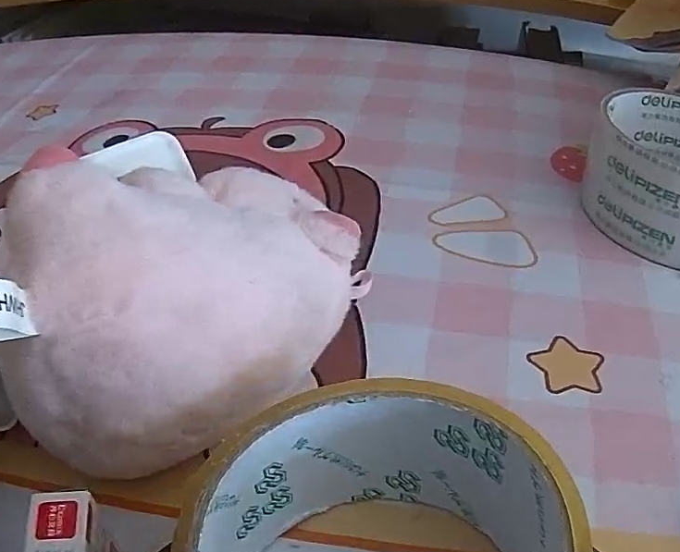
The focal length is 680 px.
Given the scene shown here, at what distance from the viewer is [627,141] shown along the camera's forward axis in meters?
0.25

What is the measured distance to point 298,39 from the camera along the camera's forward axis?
447 millimetres

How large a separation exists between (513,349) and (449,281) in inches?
1.52

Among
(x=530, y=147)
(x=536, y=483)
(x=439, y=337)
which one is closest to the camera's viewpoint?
(x=536, y=483)

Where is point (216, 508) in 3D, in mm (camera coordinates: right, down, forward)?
(-22, 40, 115)

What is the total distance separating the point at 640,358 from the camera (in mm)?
213

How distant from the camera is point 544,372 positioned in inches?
8.24

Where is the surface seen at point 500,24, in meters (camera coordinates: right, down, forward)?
(0.134, -0.222, 0.564)

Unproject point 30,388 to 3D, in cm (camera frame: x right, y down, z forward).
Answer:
(-7.0, 2.3, 14.3)

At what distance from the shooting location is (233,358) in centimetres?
15.6

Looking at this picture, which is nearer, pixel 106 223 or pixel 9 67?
pixel 106 223

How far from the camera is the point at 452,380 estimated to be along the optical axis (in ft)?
0.68

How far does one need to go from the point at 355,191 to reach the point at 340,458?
16.9 centimetres

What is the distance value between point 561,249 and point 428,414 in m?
0.15

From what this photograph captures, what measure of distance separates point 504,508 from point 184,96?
0.31 m

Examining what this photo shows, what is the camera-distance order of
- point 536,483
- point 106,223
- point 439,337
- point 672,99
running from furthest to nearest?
point 672,99, point 439,337, point 106,223, point 536,483

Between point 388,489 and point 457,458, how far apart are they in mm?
32

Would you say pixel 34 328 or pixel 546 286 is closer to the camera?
pixel 34 328

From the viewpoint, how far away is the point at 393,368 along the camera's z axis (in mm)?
212

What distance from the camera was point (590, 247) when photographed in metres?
0.26

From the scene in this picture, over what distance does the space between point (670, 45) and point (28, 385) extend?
0.37 meters

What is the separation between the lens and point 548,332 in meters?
0.22
